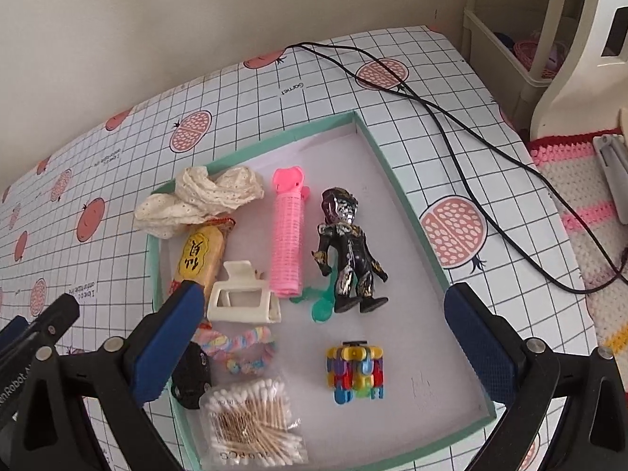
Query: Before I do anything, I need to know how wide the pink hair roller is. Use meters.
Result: 0.023 m
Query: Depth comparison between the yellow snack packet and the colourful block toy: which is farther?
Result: the yellow snack packet
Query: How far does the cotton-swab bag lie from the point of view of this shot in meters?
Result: 0.156 m
